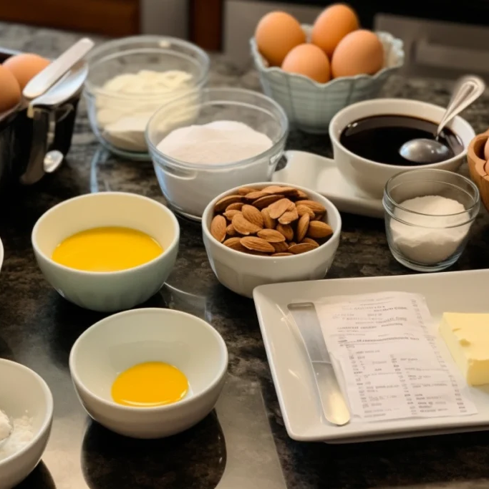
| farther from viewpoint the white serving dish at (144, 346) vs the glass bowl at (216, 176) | The glass bowl |
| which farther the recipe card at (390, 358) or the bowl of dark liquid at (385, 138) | The bowl of dark liquid |
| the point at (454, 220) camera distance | 89.4cm |
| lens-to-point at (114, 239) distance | 92.0cm |
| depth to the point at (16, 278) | 92.2cm |
